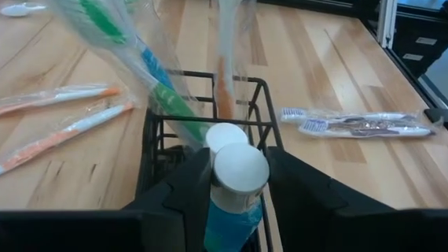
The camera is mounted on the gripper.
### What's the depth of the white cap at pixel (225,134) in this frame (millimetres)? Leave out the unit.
113

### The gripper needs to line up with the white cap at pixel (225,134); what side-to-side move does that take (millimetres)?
left 6

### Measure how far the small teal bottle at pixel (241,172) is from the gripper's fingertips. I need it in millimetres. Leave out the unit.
15

